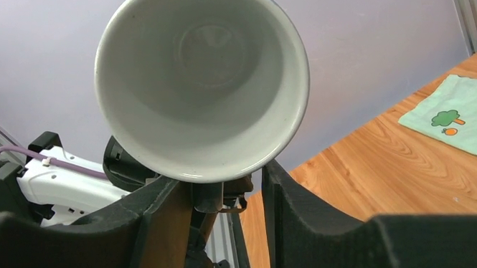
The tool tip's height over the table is 37.8 cm.
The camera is 44.9 cm above the table.
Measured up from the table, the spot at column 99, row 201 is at 32.5 cm.
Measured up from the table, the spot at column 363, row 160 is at 0.0 cm.
